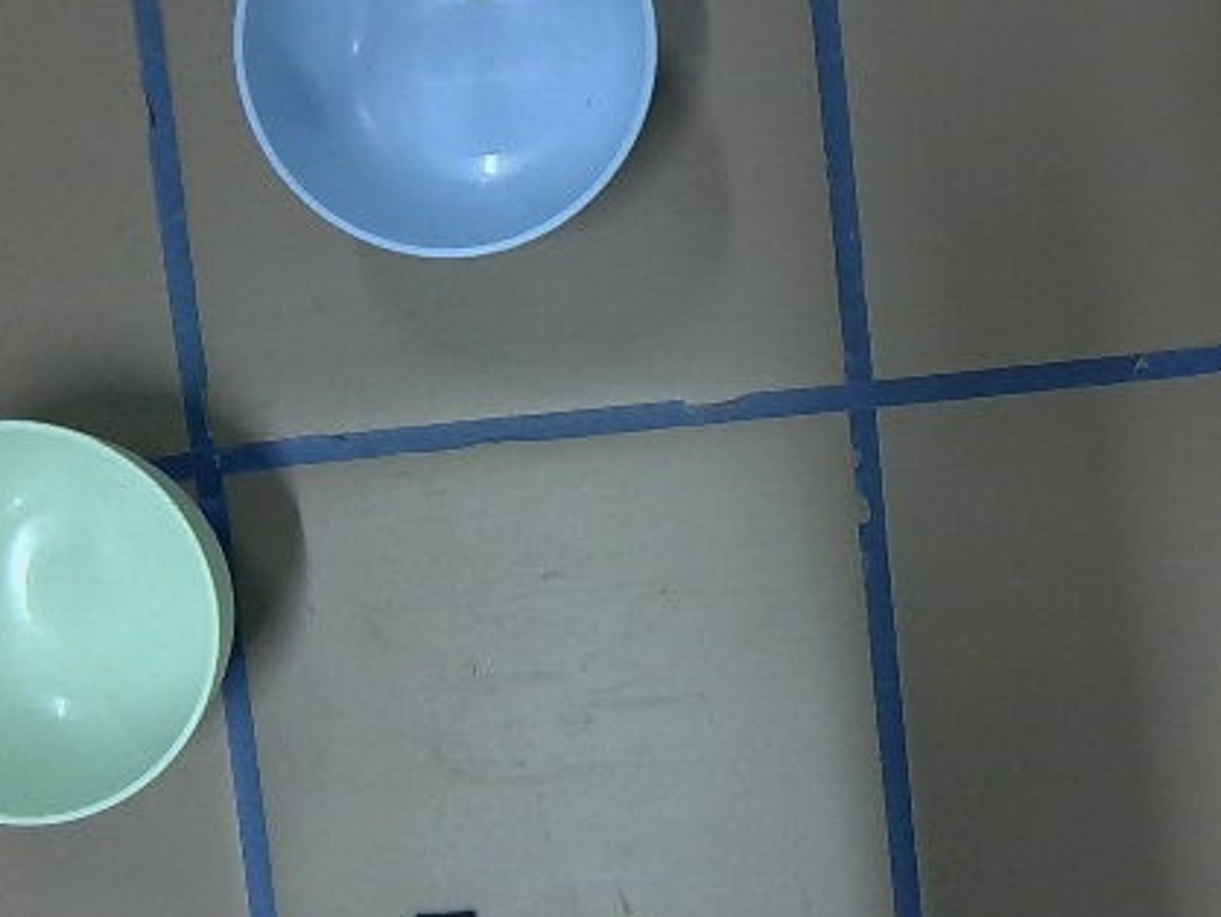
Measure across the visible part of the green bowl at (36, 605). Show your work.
True size ≈ 13.4 cm
Opposite edges: (36, 424), (36, 822)
Size in pixels = 822 − 424 = 398 px
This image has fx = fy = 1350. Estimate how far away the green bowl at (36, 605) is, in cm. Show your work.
Depth = focal length × true size ÷ size in pixels = 1350 × 13.4 ÷ 398 = 45.5 cm
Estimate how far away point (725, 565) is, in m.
0.500
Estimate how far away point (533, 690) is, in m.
0.504
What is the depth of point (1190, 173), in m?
0.488
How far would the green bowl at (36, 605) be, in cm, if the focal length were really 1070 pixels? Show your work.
Depth = focal length × true size ÷ size in pixels = 1070 × 13.4 ÷ 398 = 36.0 cm
